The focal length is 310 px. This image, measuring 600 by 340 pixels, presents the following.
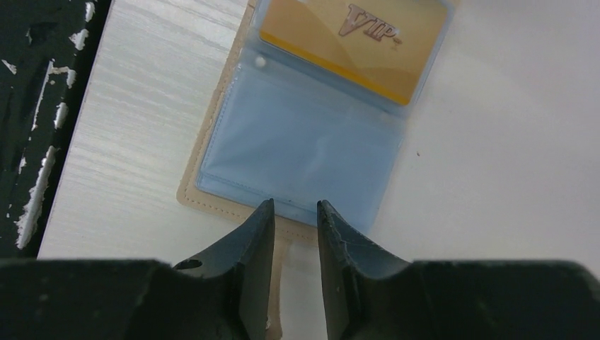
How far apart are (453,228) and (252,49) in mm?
160

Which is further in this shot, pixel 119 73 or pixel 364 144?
pixel 364 144

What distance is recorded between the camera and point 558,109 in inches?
8.00

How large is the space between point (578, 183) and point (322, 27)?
0.216m

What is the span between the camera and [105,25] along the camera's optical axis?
5.22 inches

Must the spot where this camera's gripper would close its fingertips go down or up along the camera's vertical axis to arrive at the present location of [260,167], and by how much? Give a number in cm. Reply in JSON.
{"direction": "up", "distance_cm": 1.9}

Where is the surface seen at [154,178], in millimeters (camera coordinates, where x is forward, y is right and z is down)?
(145, -69, 3)

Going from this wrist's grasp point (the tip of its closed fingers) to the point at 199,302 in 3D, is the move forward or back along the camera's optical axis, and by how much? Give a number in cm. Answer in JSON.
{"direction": "back", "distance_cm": 10.3}

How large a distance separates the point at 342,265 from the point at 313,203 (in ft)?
0.288

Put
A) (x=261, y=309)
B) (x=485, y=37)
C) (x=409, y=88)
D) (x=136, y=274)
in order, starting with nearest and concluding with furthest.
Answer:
1. (x=136, y=274)
2. (x=261, y=309)
3. (x=409, y=88)
4. (x=485, y=37)

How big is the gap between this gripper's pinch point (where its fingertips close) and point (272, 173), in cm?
1.9

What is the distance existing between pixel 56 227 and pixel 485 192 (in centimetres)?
23.8

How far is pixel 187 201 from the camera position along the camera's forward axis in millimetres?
150

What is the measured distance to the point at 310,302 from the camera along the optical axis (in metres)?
0.174

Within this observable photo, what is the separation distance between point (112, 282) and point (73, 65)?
0.138 meters

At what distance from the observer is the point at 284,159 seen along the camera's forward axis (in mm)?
154

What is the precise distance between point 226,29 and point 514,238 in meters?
0.224

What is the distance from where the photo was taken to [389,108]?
0.164 m

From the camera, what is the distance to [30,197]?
13.3 cm

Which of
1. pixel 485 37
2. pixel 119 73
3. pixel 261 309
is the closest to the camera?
pixel 261 309

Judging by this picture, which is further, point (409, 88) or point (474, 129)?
point (474, 129)

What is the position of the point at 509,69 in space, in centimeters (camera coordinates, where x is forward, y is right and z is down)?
(18.9, 13.1, -6.3)

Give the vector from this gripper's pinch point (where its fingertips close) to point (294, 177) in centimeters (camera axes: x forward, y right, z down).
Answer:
(0.7, 0.0, -1.4)

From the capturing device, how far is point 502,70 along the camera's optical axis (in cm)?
18.8

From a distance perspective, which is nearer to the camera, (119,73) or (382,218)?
(119,73)

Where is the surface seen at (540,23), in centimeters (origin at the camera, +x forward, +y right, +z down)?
(19.1, 15.2, -9.3)

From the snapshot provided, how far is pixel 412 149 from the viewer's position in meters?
0.179
